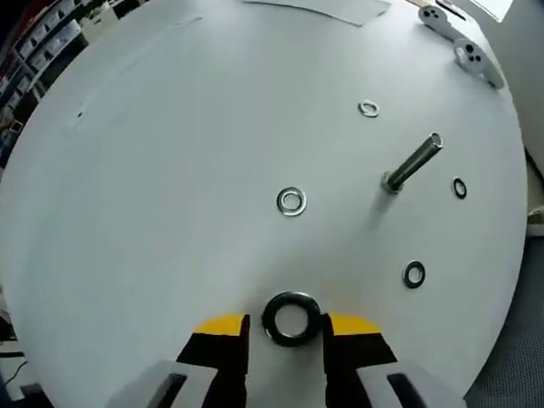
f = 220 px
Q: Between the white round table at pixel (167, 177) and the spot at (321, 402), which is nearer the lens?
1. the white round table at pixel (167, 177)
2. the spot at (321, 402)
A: 2
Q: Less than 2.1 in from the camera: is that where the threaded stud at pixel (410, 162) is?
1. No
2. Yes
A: 1
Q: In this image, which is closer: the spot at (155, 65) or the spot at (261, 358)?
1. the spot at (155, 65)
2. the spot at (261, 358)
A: 2
